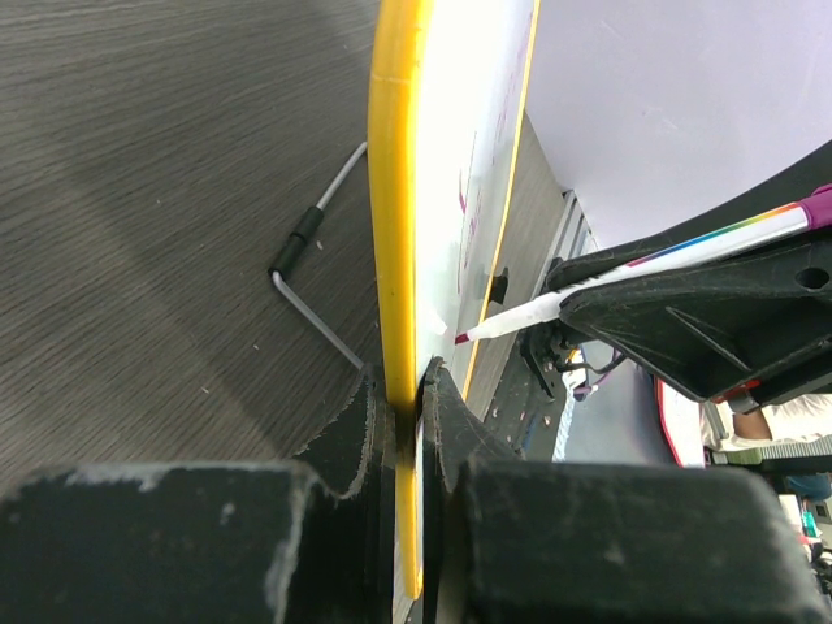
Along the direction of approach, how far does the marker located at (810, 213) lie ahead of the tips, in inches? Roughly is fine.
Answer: 2
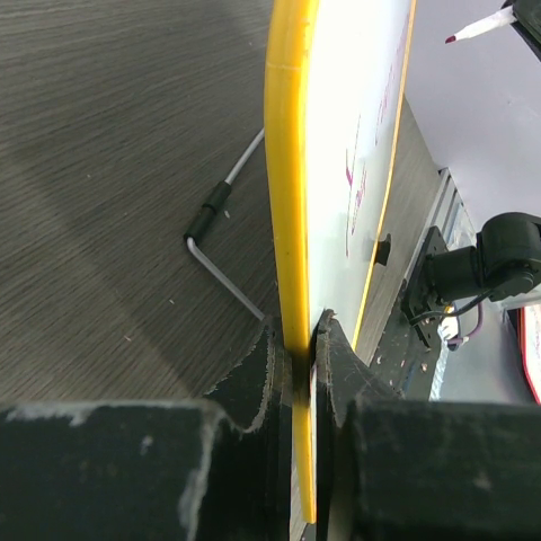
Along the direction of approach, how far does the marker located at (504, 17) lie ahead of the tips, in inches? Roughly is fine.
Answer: 9
